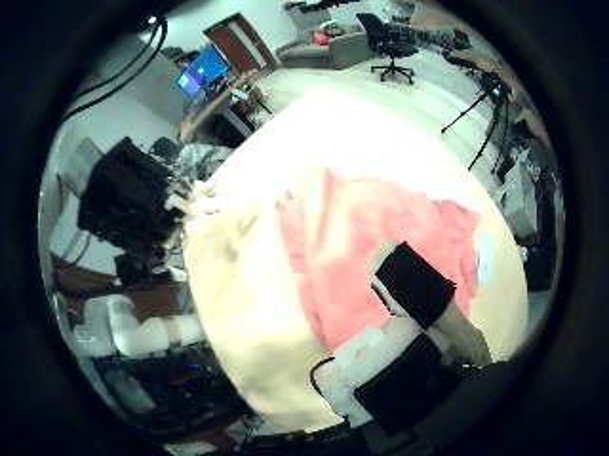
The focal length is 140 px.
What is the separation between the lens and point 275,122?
41.1 centimetres

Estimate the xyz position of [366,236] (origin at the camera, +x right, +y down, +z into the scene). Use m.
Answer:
(0.095, 0.018, 0.194)

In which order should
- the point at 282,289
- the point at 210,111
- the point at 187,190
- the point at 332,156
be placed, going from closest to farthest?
the point at 187,190, the point at 282,289, the point at 332,156, the point at 210,111

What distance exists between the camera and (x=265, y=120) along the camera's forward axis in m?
1.71

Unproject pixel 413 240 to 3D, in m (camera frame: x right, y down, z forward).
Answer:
(0.157, 0.022, 0.165)

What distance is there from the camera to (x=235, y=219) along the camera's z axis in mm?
352

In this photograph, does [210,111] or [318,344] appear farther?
[210,111]

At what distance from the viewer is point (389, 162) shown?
0.24 metres

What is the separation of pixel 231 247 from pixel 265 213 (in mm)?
125

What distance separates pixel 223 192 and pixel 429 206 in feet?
1.62

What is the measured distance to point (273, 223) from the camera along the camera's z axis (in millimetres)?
301

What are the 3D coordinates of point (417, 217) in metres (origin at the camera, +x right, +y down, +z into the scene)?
(0.169, -0.010, 0.170)

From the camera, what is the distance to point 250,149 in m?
0.41

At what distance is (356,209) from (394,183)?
83 millimetres

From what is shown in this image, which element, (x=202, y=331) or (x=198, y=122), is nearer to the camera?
(x=202, y=331)

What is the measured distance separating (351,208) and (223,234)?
1.052 feet

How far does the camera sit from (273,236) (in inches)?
11.53

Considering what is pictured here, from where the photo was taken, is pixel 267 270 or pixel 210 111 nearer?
pixel 267 270

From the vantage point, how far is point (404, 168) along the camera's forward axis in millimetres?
225

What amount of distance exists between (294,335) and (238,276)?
174 mm

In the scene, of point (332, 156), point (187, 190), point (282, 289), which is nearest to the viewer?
point (187, 190)

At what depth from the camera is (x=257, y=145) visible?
40.5 cm

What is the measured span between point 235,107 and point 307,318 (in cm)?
276.9
